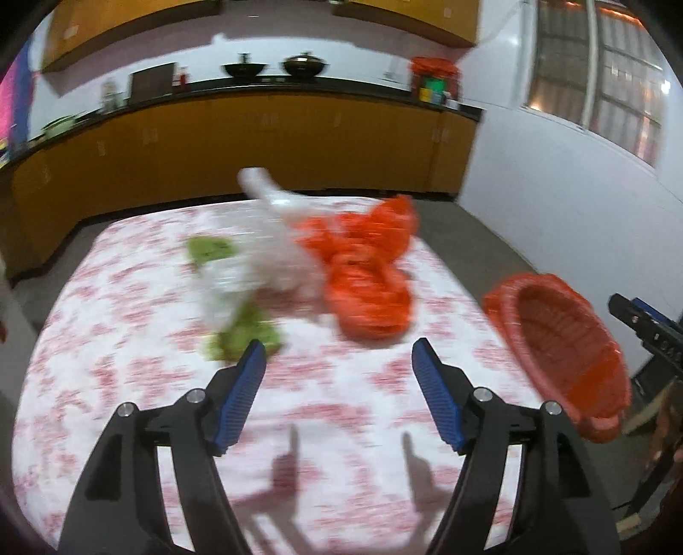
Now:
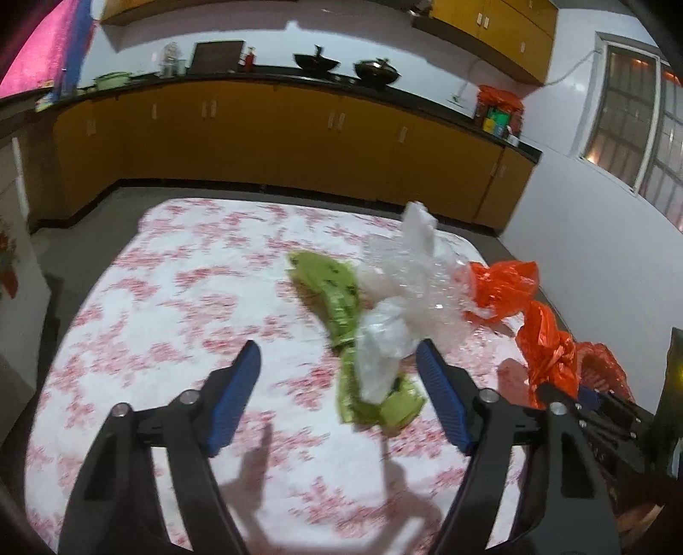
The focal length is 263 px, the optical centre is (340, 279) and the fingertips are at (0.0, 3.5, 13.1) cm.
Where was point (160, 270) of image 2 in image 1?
[99, 276]
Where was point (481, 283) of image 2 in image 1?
[347, 228]
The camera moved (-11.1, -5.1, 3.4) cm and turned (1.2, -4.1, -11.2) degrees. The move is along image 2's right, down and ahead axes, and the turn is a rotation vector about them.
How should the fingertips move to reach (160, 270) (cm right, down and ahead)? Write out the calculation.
In image 1: (99, 276)
Lens distortion: too large to triangulate
Estimated depth ≈ 23.7 cm
Right of the camera ≈ -19.6 cm
Down from the camera ≈ -1.0 cm
Offset = (right, down, depth) - fingertips = (-19.6, -1.0, 23.7) - (0.0, 3.5, 13.1) = (-19.6, -4.5, 10.6) cm
Between the fingers? no
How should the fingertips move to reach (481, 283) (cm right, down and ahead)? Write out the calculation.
In image 1: (347, 228)
Lens distortion: too large to triangulate
Estimated depth ≈ 25.7 cm
Right of the camera ≈ 15.3 cm
Down from the camera ≈ 0.4 cm
Offset = (right, down, depth) - fingertips = (15.3, 0.4, 25.7) - (0.0, 3.5, 13.1) = (15.3, -3.1, 12.6) cm
Between the fingers? no
